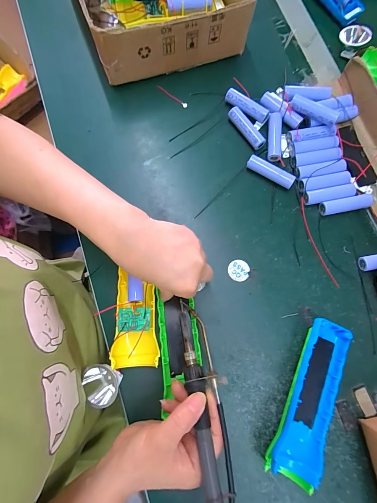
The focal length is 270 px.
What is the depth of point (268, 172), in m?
0.35
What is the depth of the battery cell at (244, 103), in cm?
37.5
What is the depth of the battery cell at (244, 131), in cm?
37.1
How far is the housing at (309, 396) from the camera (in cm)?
28.9
